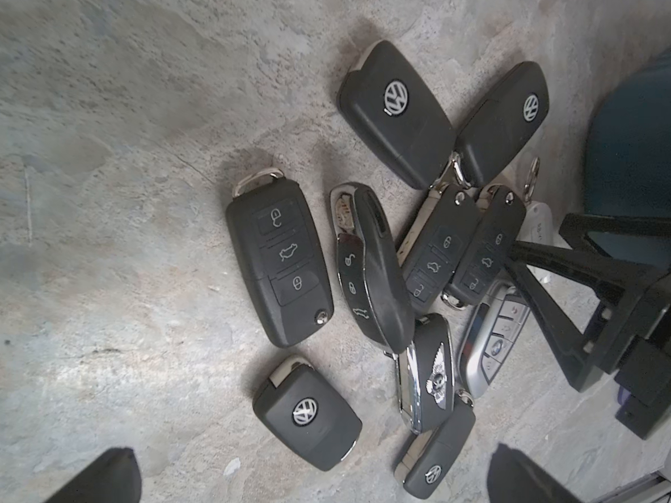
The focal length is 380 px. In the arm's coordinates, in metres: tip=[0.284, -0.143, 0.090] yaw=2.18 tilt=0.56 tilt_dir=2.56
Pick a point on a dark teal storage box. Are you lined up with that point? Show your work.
Dark teal storage box: pixel (658, 125)
Going straight down, the gripper lands at: (220, 328)
Offset right in the image ≈ 0.245 m
Offset up in the image ≈ 0.078 m
Image right, in the arm's axes = (cos(yaw), sin(yaw)) = (cos(2.18), sin(2.18)) = (-0.572, 0.820)
Image up, in the arm's axes = (-sin(yaw), cos(yaw)) = (-0.820, -0.572)
Move = offset right × image right + offset up × image up = 0.245 × (-0.572, 0.820) + 0.078 × (-0.820, -0.572) = (-0.204, 0.156) m
Target = tip + move = (0.284, -0.143) + (-0.204, 0.156) = (0.080, 0.013) m
Length of the move = √((-0.204)² + 0.156²) = 0.257 m
Lined up (within 0.02 m)? 0.257 ≥ 0.02, so no
